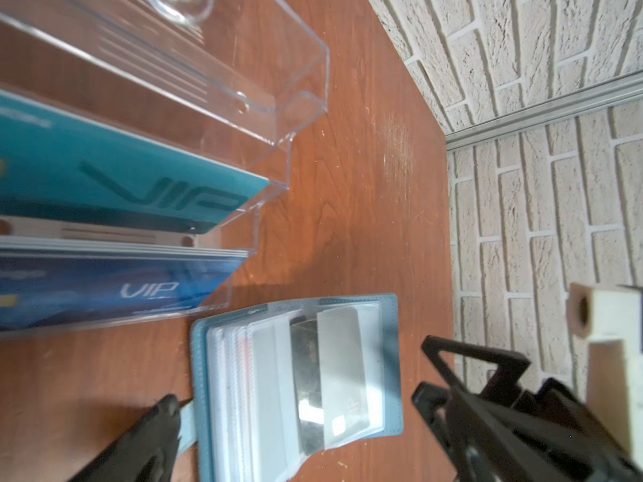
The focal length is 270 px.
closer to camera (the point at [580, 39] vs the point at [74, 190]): point at [74, 190]
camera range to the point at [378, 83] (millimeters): 394
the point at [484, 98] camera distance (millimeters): 596
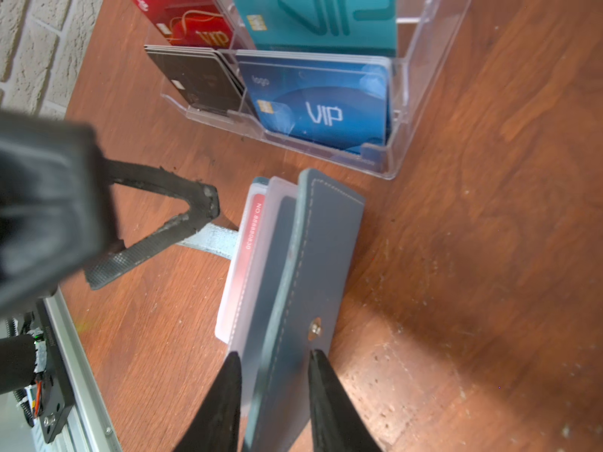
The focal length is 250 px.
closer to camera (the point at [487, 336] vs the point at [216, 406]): point at [216, 406]
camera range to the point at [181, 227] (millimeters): 124
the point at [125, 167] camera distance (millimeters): 117
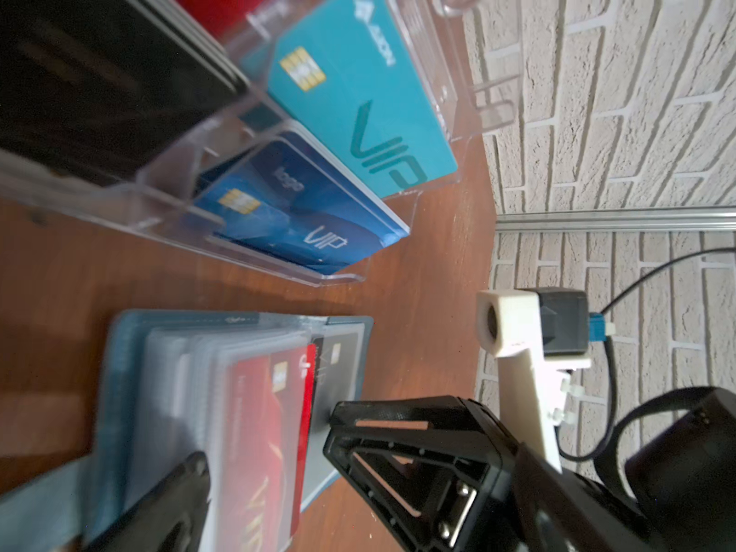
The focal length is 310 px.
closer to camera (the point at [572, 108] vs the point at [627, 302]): point at [572, 108]
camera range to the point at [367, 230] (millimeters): 139
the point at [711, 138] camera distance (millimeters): 495
